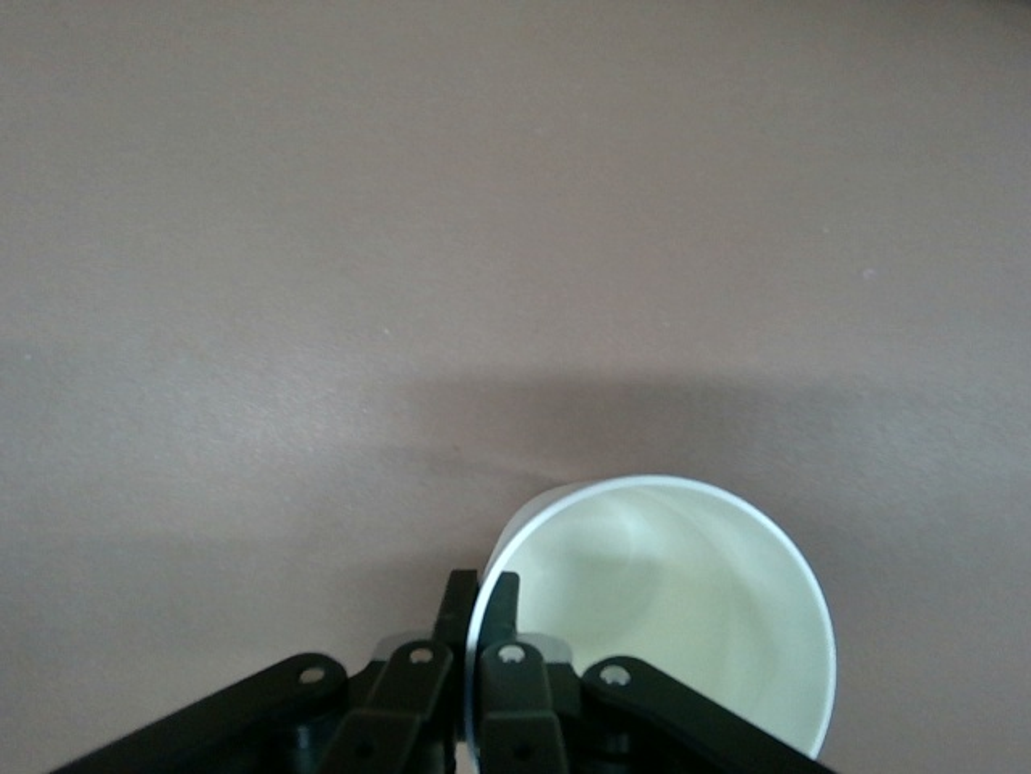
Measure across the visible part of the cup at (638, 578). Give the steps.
Real size ≈ 8.0 cm
Edges: (511, 535), (836, 647)
Size in pixels = sqrt((836 - 511)^2 + (647 - 535)^2) = 344 px
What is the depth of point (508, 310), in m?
0.220
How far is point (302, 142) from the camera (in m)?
0.219
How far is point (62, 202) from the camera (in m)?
0.213
